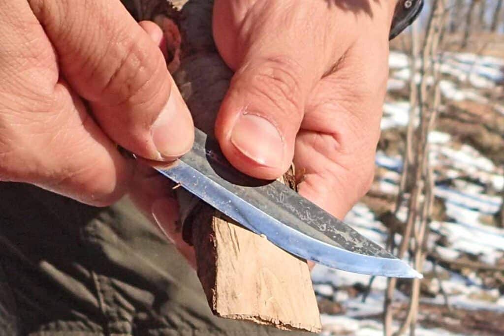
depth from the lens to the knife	12.0 inches.
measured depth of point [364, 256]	12.0 inches.
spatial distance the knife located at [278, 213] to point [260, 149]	0.9 inches.
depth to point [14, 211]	15.6 inches.
